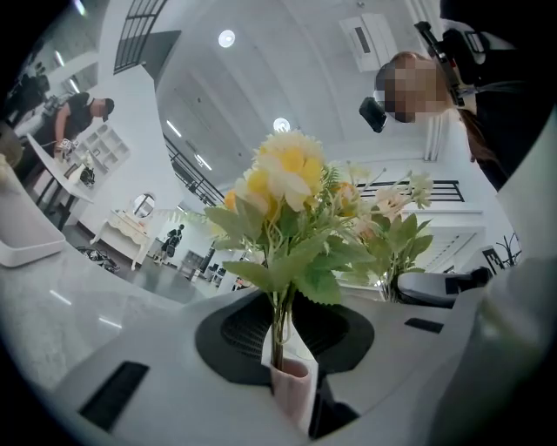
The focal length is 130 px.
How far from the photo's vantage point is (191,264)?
412.6cm

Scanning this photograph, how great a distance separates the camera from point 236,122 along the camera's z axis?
3.88 metres

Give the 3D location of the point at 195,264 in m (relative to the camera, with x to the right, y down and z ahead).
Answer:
(-3.111, 1.548, 4.265)

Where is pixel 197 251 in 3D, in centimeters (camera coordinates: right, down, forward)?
(-302.6, 106.8, 437.3)

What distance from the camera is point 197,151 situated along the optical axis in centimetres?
466.6

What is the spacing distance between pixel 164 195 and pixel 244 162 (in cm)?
362.1

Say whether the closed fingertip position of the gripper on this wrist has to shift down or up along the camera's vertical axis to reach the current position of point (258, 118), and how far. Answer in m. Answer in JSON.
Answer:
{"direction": "up", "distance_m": 3.532}

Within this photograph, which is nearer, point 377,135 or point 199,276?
point 377,135

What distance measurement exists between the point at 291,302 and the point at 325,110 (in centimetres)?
463.3

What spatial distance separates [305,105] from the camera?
120.98 inches

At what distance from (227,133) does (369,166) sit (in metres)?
5.16

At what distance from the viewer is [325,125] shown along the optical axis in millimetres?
3393

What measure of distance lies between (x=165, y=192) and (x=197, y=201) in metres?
1.78

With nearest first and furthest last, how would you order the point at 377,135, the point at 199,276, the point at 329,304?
1. the point at 329,304
2. the point at 377,135
3. the point at 199,276

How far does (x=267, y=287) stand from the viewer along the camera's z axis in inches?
3.45

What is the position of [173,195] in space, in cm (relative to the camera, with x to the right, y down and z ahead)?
(-232.6, -59.6, 240.4)

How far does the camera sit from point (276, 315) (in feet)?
0.29

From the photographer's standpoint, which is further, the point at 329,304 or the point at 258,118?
the point at 258,118

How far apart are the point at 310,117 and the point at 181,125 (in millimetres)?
4773

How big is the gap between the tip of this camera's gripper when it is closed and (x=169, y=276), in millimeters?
4726

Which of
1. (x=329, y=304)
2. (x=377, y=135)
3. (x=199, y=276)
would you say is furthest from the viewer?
(x=199, y=276)

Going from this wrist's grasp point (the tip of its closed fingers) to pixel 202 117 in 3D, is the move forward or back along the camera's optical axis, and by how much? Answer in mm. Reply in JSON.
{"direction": "forward", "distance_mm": 3543}

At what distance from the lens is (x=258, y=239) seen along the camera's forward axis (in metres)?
0.10

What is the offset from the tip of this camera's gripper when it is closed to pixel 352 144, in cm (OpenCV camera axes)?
(235.1, -258.1, 343.1)

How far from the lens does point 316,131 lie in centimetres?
359.8

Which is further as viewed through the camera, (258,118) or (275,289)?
(258,118)

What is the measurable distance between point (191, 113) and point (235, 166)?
2.77m
